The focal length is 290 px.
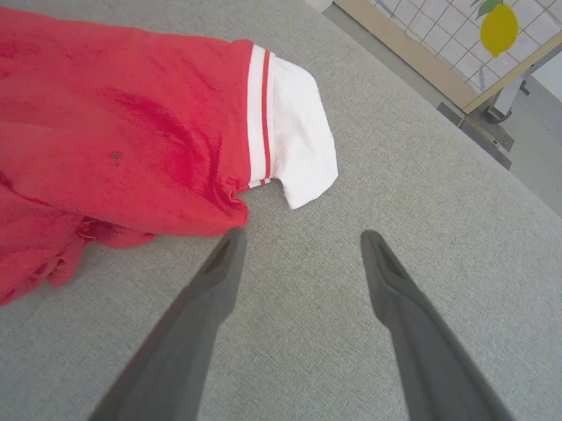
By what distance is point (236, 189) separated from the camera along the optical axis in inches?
8.01

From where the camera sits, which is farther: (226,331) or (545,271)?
(545,271)

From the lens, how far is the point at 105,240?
17.7cm

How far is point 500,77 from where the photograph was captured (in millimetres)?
634

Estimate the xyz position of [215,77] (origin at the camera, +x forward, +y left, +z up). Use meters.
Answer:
(0.201, 0.045, 0.093)

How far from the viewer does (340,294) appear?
0.21 meters

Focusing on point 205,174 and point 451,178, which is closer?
point 205,174

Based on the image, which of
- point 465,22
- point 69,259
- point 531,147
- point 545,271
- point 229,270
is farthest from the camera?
point 531,147

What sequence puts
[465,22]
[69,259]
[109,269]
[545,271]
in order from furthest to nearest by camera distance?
[465,22] > [545,271] > [109,269] > [69,259]

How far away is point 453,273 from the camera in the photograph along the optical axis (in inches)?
9.21

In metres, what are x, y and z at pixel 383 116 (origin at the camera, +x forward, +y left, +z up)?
(0.267, -0.097, 0.089)

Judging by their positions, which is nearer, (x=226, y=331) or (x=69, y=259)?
(x=69, y=259)

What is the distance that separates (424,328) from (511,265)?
10.03 inches

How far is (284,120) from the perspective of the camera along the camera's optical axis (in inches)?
7.99

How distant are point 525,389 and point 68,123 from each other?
383 millimetres

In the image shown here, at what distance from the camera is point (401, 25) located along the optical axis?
2.284 feet

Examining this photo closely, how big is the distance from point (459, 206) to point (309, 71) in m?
0.18

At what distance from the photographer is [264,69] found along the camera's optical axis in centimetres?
20.1

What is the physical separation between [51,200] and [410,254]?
23.7cm

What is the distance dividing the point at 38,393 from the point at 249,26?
0.32 meters

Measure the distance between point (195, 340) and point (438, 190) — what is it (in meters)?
0.25

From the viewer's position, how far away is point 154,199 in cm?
16.0

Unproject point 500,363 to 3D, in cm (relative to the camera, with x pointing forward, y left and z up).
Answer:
(22.1, -17.9, -12.5)
